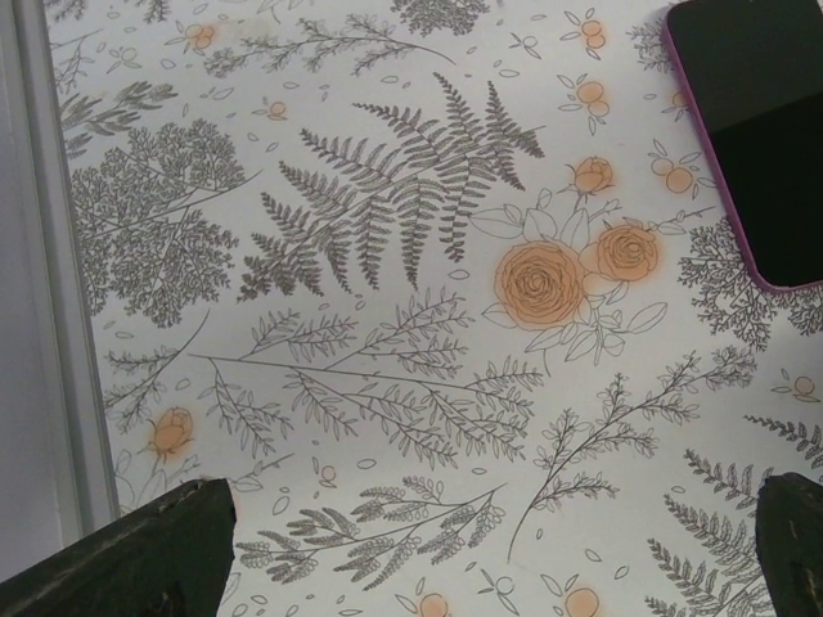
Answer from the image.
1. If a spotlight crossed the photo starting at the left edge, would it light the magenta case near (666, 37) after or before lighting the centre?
After
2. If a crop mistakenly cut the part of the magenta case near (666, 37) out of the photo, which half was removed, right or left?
Right
